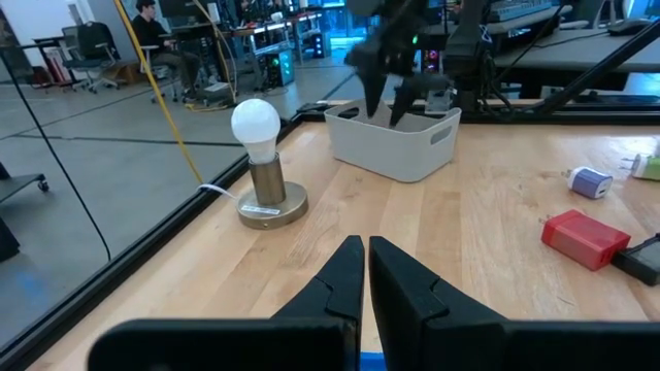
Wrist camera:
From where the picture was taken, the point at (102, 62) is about 192.7 in away.
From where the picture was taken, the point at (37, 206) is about 90.2 in away.
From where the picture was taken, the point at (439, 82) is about 18.6 in away.
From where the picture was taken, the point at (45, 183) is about 99.4 in away.
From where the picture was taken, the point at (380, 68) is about 19.9 in away.
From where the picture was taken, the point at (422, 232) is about 15.7 in away.
